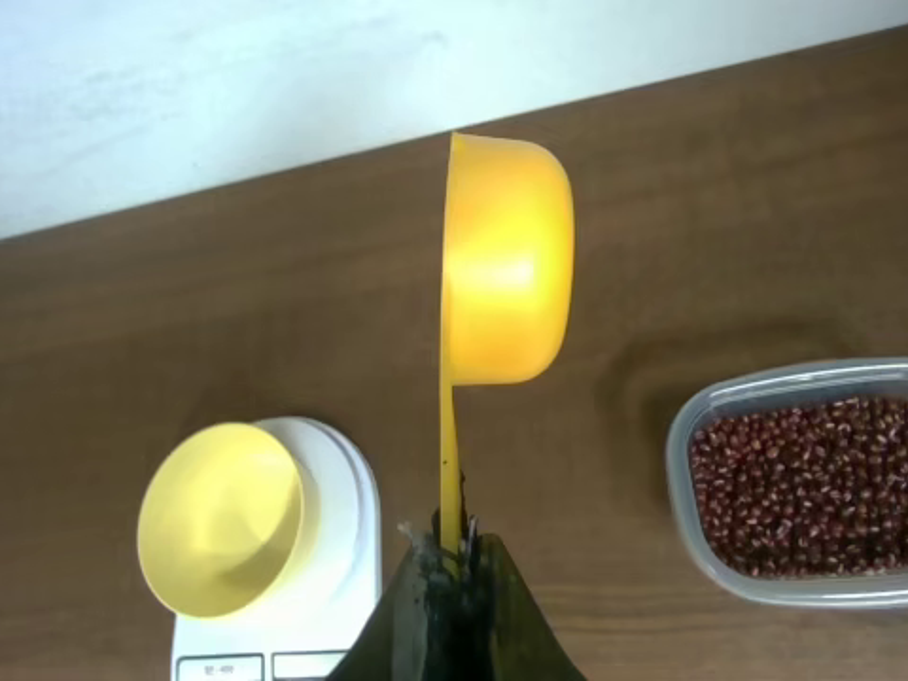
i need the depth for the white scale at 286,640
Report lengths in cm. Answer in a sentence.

The camera is separated from the white scale at 286,640 by 40.6 centimetres.

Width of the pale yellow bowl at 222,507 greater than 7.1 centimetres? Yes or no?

yes

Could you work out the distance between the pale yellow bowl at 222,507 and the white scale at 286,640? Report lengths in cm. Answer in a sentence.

A string stretched from the pale yellow bowl at 222,507 to the white scale at 286,640 would measure 10.0 centimetres.

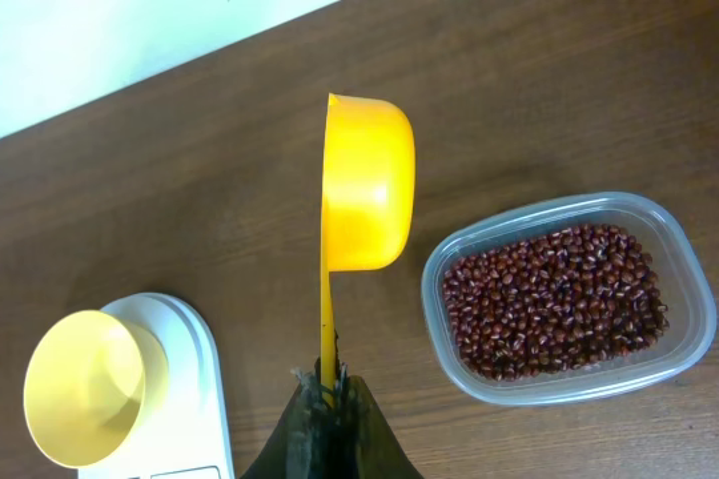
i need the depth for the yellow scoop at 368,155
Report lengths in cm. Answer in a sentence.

The camera is separated from the yellow scoop at 368,155 by 11.1 centimetres.

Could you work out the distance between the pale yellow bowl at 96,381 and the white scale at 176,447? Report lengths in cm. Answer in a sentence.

A string stretched from the pale yellow bowl at 96,381 to the white scale at 176,447 would measure 9.5 centimetres.

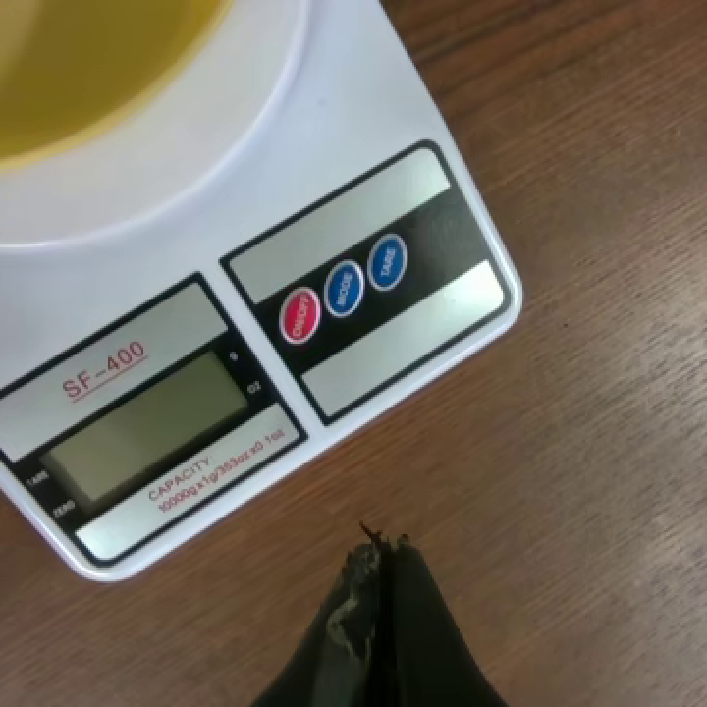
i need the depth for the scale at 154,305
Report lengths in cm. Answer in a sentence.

The camera is separated from the scale at 154,305 by 16.6 centimetres.

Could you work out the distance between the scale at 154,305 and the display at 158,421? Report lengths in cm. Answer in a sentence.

A string stretched from the scale at 154,305 to the display at 158,421 would measure 3.2 centimetres.

